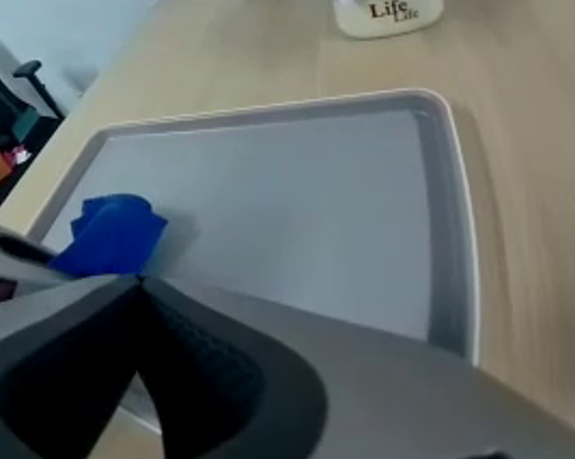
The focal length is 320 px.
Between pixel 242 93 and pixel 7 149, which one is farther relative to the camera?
pixel 7 149

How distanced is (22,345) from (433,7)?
42.7 cm

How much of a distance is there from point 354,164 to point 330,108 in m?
0.057

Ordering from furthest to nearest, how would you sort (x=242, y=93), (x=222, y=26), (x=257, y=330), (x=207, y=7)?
(x=207, y=7) → (x=222, y=26) → (x=242, y=93) → (x=257, y=330)

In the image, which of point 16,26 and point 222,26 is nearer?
point 222,26

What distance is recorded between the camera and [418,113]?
26.4cm

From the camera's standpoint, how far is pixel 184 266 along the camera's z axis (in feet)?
0.828

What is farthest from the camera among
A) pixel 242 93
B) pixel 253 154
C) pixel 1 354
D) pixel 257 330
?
pixel 242 93

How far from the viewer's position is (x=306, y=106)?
283 millimetres

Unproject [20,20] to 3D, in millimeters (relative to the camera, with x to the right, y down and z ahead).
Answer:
(-1037, -813, 812)

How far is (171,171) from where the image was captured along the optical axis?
30.6 cm

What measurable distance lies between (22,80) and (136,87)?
127.5cm

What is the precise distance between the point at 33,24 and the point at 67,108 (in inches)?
19.03

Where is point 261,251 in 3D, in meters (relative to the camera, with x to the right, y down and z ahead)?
(-0.018, 0.015, 0.245)

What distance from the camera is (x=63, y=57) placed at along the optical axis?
3.225 feet

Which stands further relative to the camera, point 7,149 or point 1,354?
point 7,149

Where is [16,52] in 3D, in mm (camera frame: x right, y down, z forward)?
(-1186, -752, 955)

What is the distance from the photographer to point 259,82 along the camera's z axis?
0.366 m

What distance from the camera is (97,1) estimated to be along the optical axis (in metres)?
0.771

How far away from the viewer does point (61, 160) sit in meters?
0.394

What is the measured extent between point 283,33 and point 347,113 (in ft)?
0.707

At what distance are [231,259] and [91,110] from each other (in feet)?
1.322

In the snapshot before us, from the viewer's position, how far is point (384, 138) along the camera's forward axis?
264 mm
